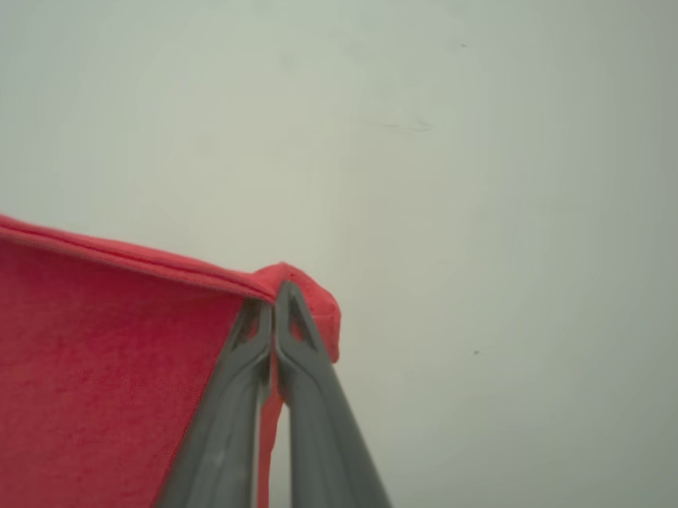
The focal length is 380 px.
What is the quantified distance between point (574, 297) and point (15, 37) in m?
0.883

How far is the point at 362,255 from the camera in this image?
0.546 metres

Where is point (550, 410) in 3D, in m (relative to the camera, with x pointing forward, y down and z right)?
(0.561, 0.216, 0.290)

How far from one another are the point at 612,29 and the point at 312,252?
476 millimetres

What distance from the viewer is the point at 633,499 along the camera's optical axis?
0.576 meters

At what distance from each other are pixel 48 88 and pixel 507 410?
81.9 centimetres

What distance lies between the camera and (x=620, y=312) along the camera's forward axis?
21.58 inches

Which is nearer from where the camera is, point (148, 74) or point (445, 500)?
point (148, 74)

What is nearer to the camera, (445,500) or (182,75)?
(182,75)

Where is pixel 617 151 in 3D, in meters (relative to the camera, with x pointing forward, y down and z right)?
(0.528, -0.131, 0.356)

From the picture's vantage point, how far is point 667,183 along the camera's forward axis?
528 millimetres

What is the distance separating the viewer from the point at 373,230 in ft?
1.780

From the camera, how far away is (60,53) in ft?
1.654

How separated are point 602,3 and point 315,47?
1.200 feet

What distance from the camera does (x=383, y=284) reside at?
55.0cm

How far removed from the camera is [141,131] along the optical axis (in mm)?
523

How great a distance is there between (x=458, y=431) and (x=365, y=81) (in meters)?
0.504

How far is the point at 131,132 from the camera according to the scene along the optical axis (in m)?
0.524

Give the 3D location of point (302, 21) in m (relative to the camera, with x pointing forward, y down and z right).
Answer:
(0.507, -0.316, -0.050)

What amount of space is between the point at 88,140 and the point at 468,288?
594mm
